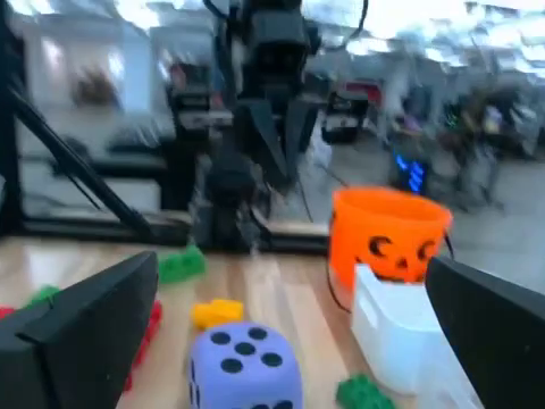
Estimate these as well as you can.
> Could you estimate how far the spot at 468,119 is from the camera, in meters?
4.516 m
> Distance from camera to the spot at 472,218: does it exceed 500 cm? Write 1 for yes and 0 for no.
0
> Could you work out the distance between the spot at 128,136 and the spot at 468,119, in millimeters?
4493 mm
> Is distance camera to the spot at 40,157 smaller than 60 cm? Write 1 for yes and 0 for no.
0
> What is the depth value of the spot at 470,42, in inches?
169.0 in
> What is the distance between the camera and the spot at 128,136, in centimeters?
108.2 cm
